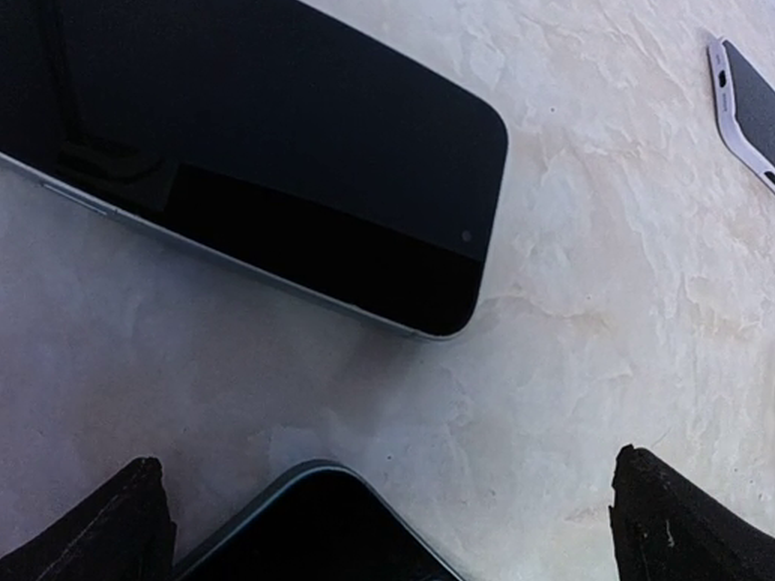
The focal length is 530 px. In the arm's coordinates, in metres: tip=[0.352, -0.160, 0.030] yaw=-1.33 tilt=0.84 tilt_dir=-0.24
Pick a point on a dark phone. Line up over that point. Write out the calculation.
Dark phone: at (316, 527)
Spot straight below the gripper: (345, 471)
Offset right in the image ≈ -0.008 m
Offset up in the image ≈ -0.013 m
Image right, in the arm's axes = (cos(yaw), sin(yaw)) = (cos(-1.33), sin(-1.33)) = (0.238, -0.971)
Image up, in the arm's axes = (-sin(yaw), cos(yaw)) = (0.971, 0.238)
Move = offset right · image right + offset up · image up = -0.008 · (0.238, -0.971) + (-0.013) · (0.971, 0.238) = (-0.015, 0.005) m
Goal = tip + move = (0.352, -0.160) + (-0.015, 0.005) = (0.337, -0.155) m
Length of the move = √((-0.015)² + 0.005²) = 0.016 m
Lined up already (within 0.02 m)? 0.016 < 0.02, so yes
